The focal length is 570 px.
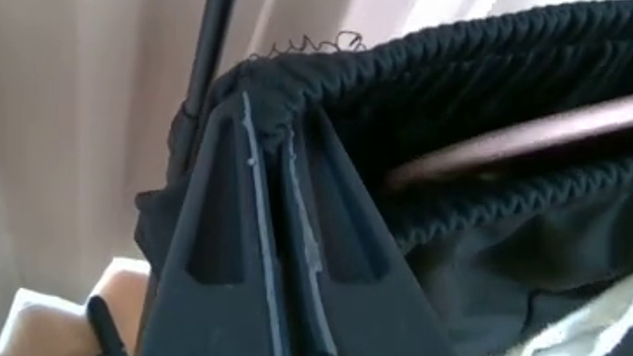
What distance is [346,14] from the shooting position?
0.801 m

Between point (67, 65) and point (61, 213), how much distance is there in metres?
0.336

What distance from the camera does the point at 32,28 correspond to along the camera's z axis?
556 mm

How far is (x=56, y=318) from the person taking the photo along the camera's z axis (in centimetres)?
114.2

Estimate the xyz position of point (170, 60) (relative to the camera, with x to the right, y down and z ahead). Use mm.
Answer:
(-190, -152, 705)

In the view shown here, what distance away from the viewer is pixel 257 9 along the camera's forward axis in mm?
713

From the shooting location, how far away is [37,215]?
842 mm

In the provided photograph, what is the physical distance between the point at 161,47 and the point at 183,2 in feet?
0.226

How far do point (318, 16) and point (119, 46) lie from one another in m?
0.282

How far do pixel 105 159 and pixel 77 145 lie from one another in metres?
0.063

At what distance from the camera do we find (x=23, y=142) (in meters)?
0.689

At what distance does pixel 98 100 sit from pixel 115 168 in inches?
6.43

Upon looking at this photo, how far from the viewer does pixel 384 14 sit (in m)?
0.846

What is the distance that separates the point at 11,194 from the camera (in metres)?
0.768

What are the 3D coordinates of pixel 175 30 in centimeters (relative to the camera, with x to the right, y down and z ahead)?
(-17.4, -18.1, 66.7)

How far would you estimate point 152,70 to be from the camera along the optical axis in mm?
698

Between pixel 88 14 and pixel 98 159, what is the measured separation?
27.9 centimetres

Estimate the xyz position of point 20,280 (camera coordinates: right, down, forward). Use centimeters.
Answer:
(-55.8, 19.5, 100.3)
